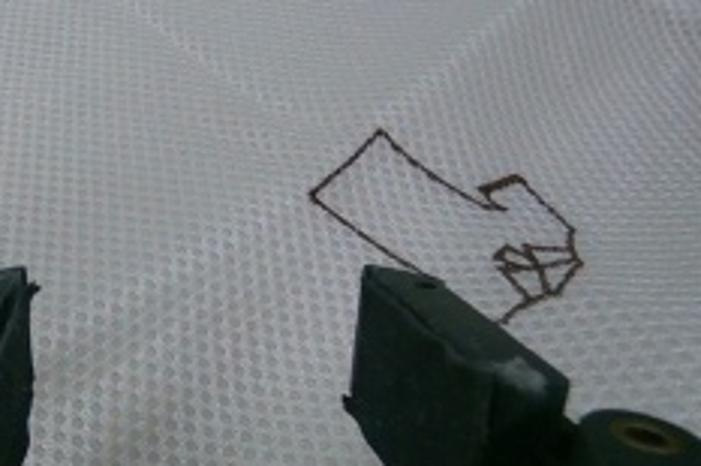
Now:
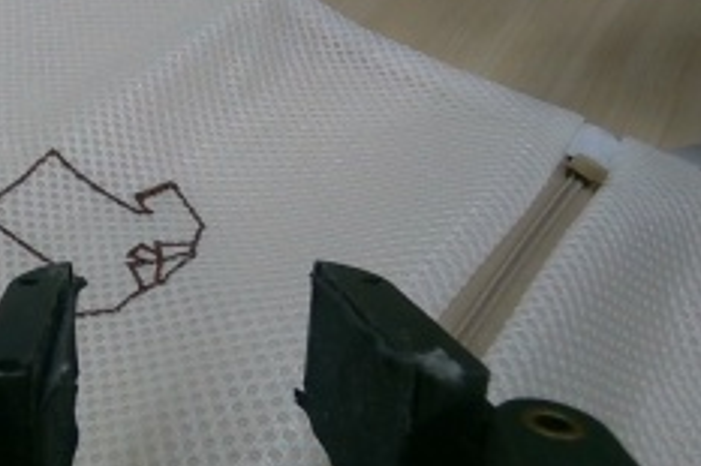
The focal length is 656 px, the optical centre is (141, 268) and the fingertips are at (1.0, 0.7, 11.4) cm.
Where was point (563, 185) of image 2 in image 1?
out of view
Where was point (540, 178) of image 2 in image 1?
out of view
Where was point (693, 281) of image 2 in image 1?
out of view
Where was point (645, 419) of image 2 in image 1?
out of view
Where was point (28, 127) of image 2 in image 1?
[344, 103]
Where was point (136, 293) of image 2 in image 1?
[523, 304]
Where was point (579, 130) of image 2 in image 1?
out of view
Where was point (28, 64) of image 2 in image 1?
[328, 32]
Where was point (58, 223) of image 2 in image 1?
[401, 215]
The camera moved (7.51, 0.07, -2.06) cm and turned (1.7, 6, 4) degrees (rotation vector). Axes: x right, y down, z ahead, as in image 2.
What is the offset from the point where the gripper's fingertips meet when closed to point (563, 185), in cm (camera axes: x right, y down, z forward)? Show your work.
In image 1: out of view, so can't triangulate
Estimated depth ≈ 21.3 cm
Right of the camera ≈ 13.9 cm
Down from the camera ≈ -2.7 cm
From the fingertips = (right, down, depth) - fingertips = (13.9, -2.7, 21.3) - (1.0, 0.7, 11.4) = (12.9, -3.4, 9.9) cm
Is that point where the fingertips would close? no
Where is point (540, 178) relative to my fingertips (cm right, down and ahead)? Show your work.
In image 1: out of view, so can't triangulate
Estimated depth ≈ 21.5 cm
Right of the camera = (x - centre x) × depth / focal length = (540 - 141) × 21.5 / 656 = 13.1 cm
Down from the camera = (y - centre y) × depth / focal length = (178 - 268) × 21.5 / 656 = -2.9 cm
From the fingertips = (right, down, depth) - fingertips = (13.1, -2.9, 21.5) - (1.0, 0.7, 11.4) = (12.1, -3.6, 10.1) cm
Is that point where the fingertips would close? no
